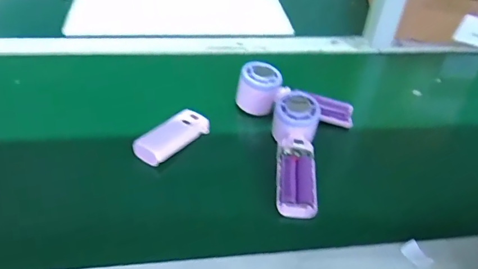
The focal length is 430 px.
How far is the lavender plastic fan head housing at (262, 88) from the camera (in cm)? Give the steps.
Opposite edges: (236, 89), (290, 89)
Real size ≈ 7.6 cm
Size in the image = 290 - 236 = 54 px
Distance = focal length × real size / size in the image = 430 × 7.6 / 54 = 60.5 cm
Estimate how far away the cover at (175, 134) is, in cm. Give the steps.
Opposite edges: (138, 157), (203, 115)
Real size ≈ 9.9 cm
Size in the image = √((203 - 138)² + (157 - 115)²) = 77 px
Distance = focal length × real size / size in the image = 430 × 9.9 / 77 = 55.3 cm
